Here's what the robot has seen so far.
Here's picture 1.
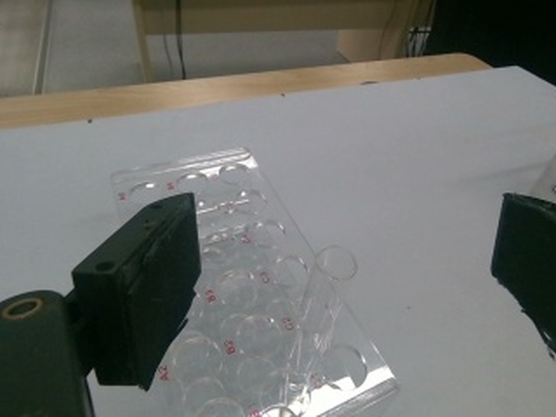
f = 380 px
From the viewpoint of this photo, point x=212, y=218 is 193 mm away.
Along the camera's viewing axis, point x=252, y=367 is 140 mm out.
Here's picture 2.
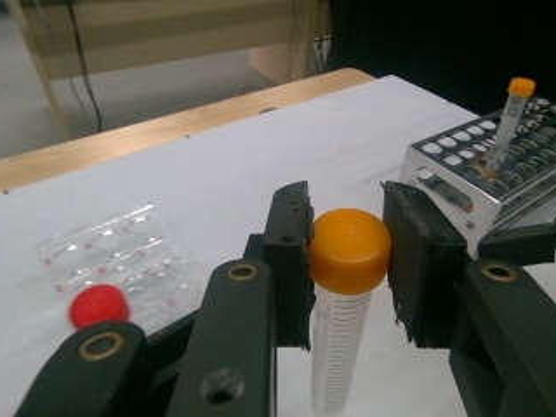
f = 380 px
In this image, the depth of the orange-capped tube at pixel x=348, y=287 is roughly 96 mm.
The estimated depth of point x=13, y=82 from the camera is 2160 mm.
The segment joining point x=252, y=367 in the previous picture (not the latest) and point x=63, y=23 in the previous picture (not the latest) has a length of 2759 mm.
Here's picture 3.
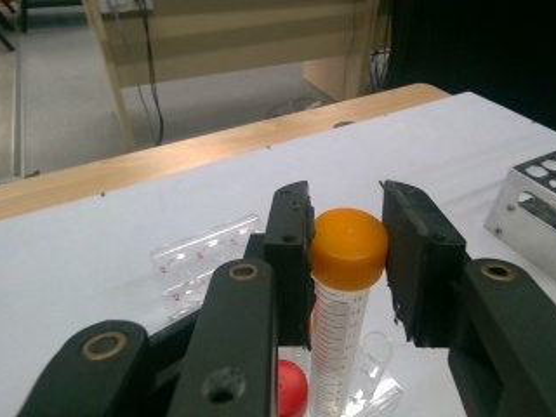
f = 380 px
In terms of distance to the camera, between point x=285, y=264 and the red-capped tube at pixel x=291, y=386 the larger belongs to the red-capped tube at pixel x=291, y=386.
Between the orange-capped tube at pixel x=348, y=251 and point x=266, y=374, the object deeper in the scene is the orange-capped tube at pixel x=348, y=251.
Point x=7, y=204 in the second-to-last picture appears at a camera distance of 391 mm.
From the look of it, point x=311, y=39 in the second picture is 1779 mm from the camera.
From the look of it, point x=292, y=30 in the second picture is 1745 mm from the camera.
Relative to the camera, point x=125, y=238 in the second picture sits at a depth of 264 mm.
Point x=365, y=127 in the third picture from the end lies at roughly 394 mm from the camera.
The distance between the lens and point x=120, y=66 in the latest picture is 1416 mm.
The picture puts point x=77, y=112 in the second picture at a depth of 1817 mm.
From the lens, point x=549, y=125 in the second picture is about 389 mm away.
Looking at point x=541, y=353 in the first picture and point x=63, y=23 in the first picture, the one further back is point x=63, y=23 in the first picture.
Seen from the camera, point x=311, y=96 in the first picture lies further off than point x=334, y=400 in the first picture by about 303 mm.
